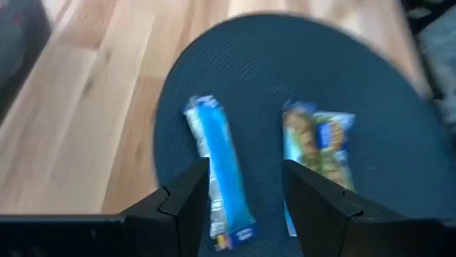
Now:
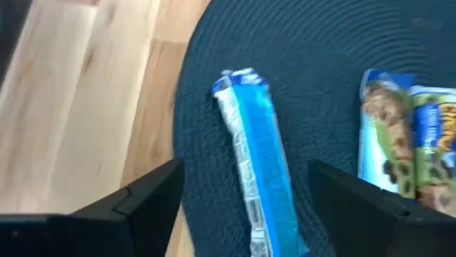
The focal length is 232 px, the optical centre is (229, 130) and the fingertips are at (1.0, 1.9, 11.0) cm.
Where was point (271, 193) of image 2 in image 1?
[225, 175]
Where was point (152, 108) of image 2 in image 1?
[136, 122]
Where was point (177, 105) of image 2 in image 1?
[156, 119]
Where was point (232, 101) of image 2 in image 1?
[197, 116]
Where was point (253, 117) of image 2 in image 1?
[211, 127]
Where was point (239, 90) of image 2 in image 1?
[201, 110]
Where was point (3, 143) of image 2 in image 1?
[11, 144]
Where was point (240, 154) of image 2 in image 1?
[202, 151]
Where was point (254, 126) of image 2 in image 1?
[213, 132]
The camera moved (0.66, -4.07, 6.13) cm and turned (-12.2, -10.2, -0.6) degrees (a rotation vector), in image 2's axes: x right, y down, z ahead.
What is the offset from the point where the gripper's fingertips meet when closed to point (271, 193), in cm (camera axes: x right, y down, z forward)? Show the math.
In image 1: (225, 175)
Lens distortion: small
Without the rotation = (225, 175) rotated by (12.2, 10.2, 0.6) degrees = (266, 125)
Shift in y = 125 - 193 = -68 px
Pixels from centre = 125 - 130 = -5 px
Depth = (focal length * move down - pixels from centre * move ahead) / shift = (232 * (-4.07) - (-5) * 6.13) / (-68) = (-944.24 - (-30.65)) / (-68) = -913.59 / (-68) = 13.4 cm
Right of the camera = (x - centre x) * depth / focal length = (271 - 229) * 13.4 / 232 = 2.4 cm
Down from the camera = (y - centre y) * depth / focal length = (193 - 130) * 13.4 / 232 = 3.6 cm
From the fingertips = (right, down, depth) - fingertips = (2.4, 3.6, 13.4) - (1.0, 1.9, 11.0) = (1.4, 1.7, 2.4) cm
Between the fingers? no
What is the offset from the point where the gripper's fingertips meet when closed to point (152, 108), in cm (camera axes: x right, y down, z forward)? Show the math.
In image 1: (136, 122)
Lens distortion: small
Without the rotation = (136, 122) rotated by (12.2, 10.2, 0.6) degrees = (180, 72)
Shift in y = 72 - 108 = -36 px
Pixels from centre = 72 - 130 = -58 px
Depth = (focal length * move down - pixels from centre * move ahead) / shift = (232 * (-4.07) - (-58) * 6.13) / (-36) = (-944.24 - (-355.54)) / (-36) = -588.7 / (-36) = 16.4 cm
Right of the camera = (x - centre x) * depth / focal length = (152 - 229) * 16.4 / 232 = -5.4 cm
Down from the camera = (y - centre y) * depth / focal length = (108 - 130) * 16.4 / 232 = -1.6 cm
From the fingertips = (right, down, depth) - fingertips = (-5.4, -1.6, 16.4) - (1.0, 1.9, 11.0) = (-6.4, -3.5, 5.4) cm
Between the fingers? no
